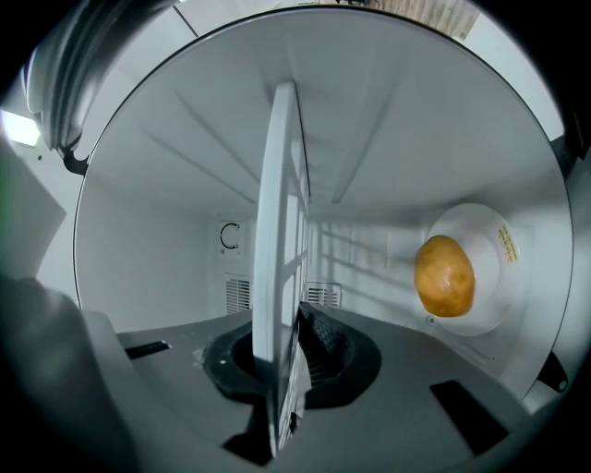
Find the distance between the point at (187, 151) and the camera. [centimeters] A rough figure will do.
9cm.

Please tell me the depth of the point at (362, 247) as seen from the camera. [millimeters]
Around 203mm.

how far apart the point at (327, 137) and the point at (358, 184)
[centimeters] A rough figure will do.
About 7cm apart.

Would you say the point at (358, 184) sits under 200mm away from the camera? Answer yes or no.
Yes.

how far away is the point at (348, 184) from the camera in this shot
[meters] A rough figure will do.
0.14m, roughly.

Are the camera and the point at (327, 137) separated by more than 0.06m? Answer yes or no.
Yes.

